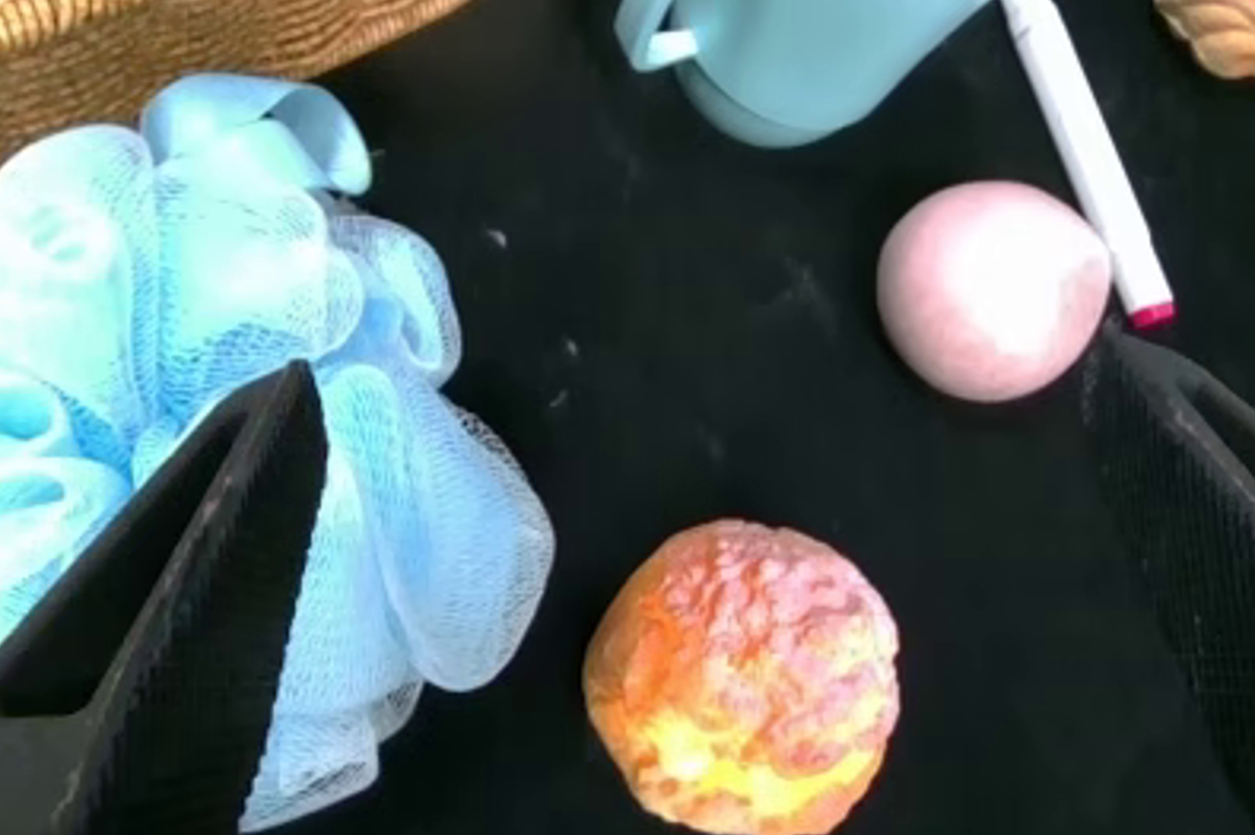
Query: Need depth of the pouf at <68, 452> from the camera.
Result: 5.8 in.
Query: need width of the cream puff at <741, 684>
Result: 2.9 in.
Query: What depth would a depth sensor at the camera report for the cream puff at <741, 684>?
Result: 8.8 in.
